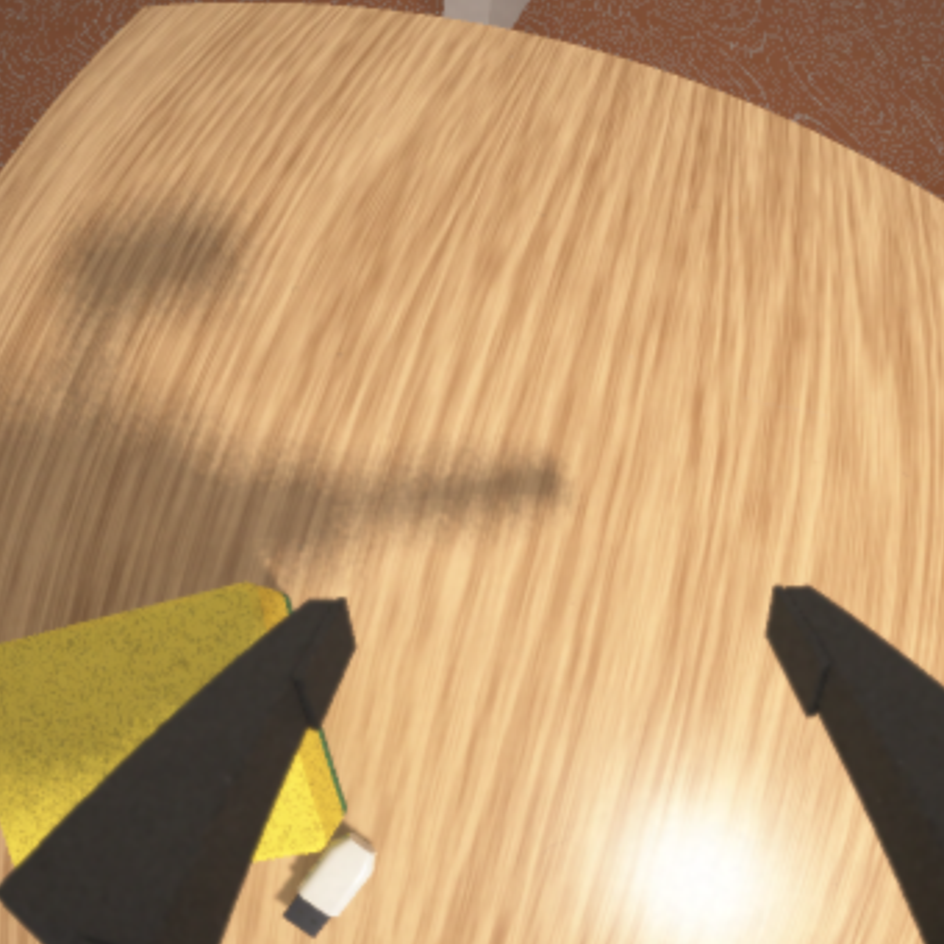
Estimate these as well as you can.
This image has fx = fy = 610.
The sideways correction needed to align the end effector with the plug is 6.5 cm to the left.
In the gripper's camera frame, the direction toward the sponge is down.
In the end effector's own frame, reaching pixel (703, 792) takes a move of 4.7 cm to the right, 8.8 cm down and 3.0 cm forward.
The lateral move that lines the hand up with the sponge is 11.6 cm to the left.
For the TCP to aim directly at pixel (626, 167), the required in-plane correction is 3.0 cm to the right and 10.9 cm up.
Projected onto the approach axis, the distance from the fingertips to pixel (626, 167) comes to 16.4 cm.
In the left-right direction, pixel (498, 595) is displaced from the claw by 1.8 cm to the left.
